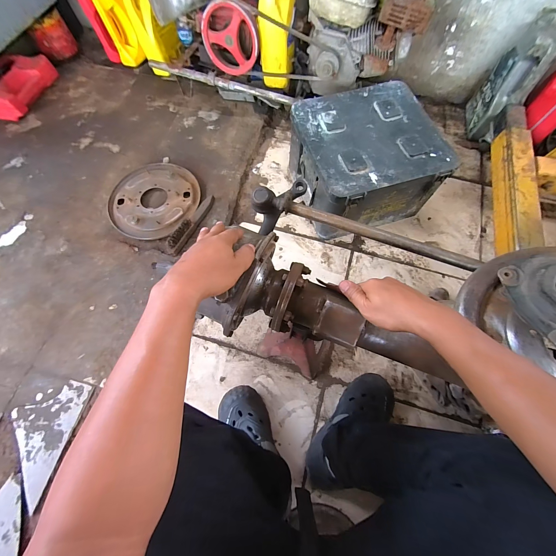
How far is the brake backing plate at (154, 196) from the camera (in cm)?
85.6
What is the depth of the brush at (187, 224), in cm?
81.7
